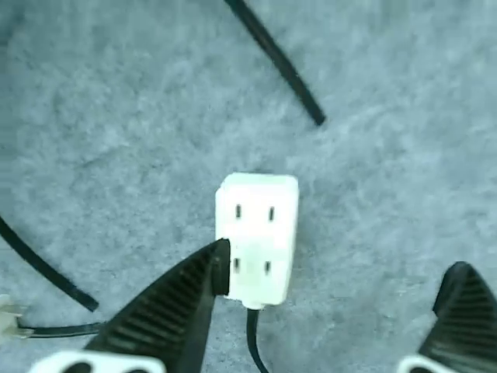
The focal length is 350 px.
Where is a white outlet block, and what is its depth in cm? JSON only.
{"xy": [257, 233], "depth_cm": 12.8}
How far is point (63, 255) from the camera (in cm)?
16.4
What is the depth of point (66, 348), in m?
0.188
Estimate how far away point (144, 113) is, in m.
0.135
